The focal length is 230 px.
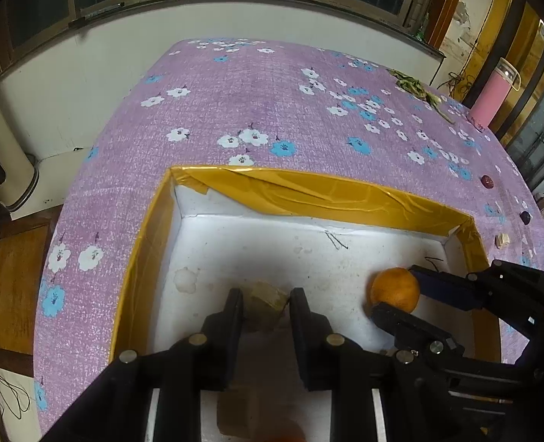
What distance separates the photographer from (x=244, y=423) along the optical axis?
0.086 meters

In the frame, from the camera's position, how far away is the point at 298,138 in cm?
20.4

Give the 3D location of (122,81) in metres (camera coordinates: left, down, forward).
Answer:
(0.743, -0.723, 0.845)

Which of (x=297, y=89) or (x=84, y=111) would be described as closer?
(x=297, y=89)

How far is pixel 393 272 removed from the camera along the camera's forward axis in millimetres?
122

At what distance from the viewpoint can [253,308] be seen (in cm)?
10.7

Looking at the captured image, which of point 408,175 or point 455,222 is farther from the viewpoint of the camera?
point 408,175

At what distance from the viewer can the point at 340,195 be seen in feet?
0.444

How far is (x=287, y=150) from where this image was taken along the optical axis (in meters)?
0.193

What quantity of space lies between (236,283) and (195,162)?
10.1 cm

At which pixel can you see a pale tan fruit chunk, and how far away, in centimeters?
(265, 300), 10.2 centimeters

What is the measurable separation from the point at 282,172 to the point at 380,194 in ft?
0.206

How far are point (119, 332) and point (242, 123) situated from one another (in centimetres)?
19.2

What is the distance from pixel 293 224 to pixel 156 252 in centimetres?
8.6

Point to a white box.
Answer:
[307, 190]

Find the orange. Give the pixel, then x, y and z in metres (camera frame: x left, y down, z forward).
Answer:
[396, 288], at (-0.070, 0.037, 0.114)

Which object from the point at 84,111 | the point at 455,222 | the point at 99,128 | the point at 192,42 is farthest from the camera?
the point at 99,128

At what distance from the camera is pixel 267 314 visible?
10.6 centimetres

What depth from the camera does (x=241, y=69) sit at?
0.867ft

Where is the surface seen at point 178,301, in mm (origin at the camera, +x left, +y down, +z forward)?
(51, 44, 116)

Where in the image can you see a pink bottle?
[494, 95]
